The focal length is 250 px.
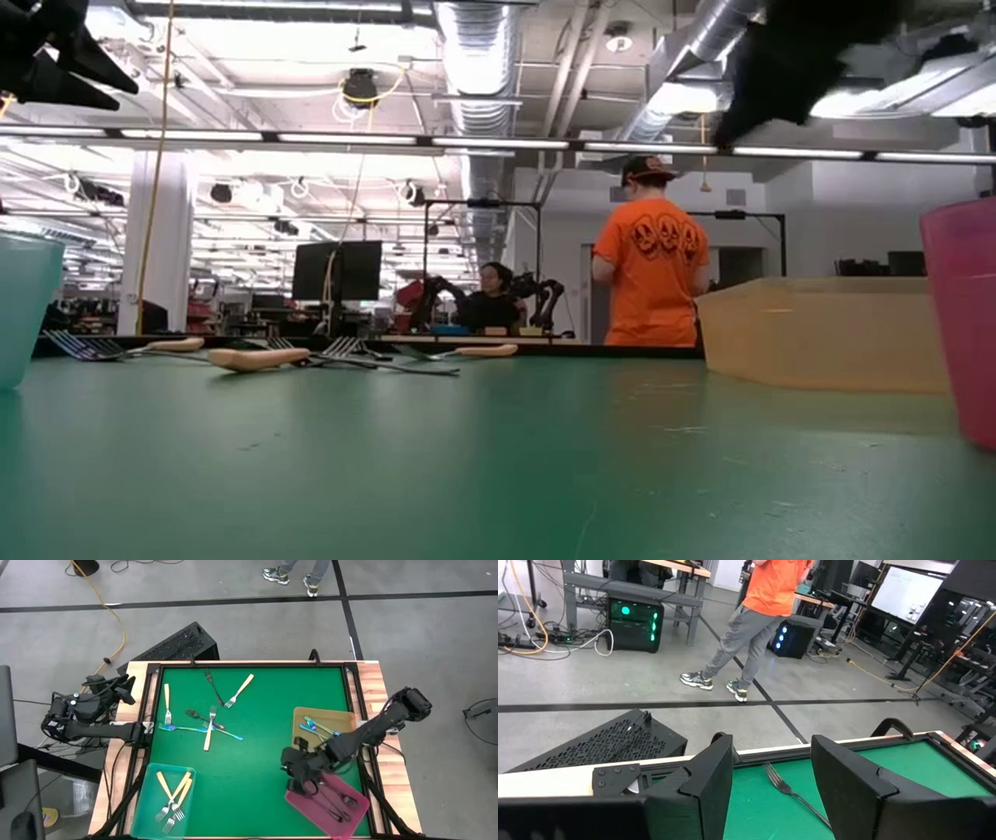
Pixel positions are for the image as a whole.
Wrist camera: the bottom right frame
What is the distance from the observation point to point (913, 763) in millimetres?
683

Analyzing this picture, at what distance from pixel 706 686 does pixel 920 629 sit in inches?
140.42

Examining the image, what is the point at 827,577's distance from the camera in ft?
11.731

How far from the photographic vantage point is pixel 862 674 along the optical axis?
3971 millimetres

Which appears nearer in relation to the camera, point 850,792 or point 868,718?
point 850,792

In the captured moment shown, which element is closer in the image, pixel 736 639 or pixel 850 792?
pixel 850 792

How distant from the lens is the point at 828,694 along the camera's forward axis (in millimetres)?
2940

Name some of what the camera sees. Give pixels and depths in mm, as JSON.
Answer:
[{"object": "dark fork", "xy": [790, 792], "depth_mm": 449}]

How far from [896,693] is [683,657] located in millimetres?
3073

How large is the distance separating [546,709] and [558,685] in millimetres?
267

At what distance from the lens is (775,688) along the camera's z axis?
8.800ft

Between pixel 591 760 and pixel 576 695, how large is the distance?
1300mm

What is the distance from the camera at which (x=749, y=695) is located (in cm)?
239.6

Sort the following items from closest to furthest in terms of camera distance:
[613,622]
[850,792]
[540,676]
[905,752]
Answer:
[850,792]
[905,752]
[540,676]
[613,622]

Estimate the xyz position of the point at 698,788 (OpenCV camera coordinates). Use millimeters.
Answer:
(-13, 21, 63)

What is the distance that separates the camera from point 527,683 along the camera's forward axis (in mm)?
1675

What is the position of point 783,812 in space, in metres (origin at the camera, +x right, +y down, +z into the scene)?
(0.056, 0.182, 0.417)

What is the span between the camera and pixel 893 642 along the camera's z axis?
5105 millimetres
